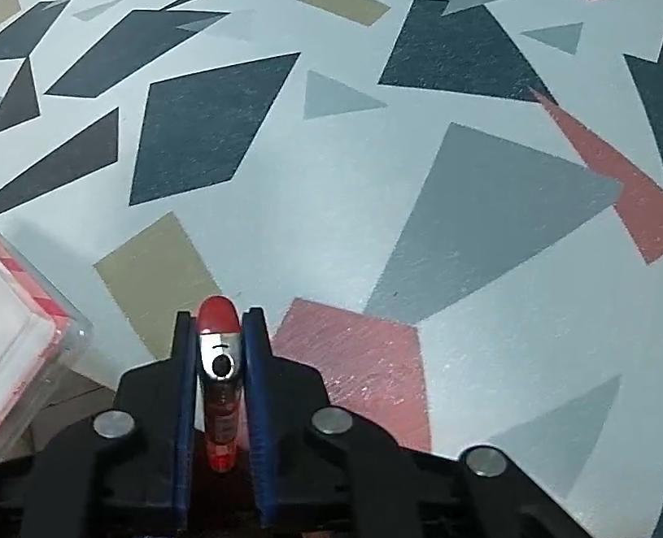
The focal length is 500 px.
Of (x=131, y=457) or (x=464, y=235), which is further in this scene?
(x=464, y=235)

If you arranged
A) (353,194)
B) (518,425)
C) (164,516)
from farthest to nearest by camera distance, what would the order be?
(353,194) > (518,425) > (164,516)

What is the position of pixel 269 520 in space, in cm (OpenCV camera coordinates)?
(-0.7, 3.7, 6.7)

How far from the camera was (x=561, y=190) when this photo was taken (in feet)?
0.797

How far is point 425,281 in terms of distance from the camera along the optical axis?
0.219m

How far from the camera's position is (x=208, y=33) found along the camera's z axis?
370mm

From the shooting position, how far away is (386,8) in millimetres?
373

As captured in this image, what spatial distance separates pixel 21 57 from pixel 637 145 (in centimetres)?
52.8

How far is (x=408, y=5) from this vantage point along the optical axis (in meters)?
0.374

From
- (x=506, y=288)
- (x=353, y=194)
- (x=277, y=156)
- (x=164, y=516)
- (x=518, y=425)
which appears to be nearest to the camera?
(x=164, y=516)

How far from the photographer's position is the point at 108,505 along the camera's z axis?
6.3 centimetres

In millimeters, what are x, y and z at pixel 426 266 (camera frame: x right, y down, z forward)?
(43, 0, 224)

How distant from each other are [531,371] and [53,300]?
18.5 centimetres

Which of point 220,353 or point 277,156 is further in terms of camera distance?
point 277,156

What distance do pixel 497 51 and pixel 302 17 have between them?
0.161 m

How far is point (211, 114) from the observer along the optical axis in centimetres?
30.3

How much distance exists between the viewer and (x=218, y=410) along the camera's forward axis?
11.6 centimetres

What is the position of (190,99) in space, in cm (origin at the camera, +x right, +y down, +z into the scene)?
(-9.3, -11.5, 31.5)

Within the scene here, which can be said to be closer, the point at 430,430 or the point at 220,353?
the point at 220,353

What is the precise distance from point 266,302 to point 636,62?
1.075 feet

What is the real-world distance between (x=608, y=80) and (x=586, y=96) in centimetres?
3.5

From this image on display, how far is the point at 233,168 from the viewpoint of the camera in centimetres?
27.1

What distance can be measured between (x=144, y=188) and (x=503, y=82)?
0.775 ft
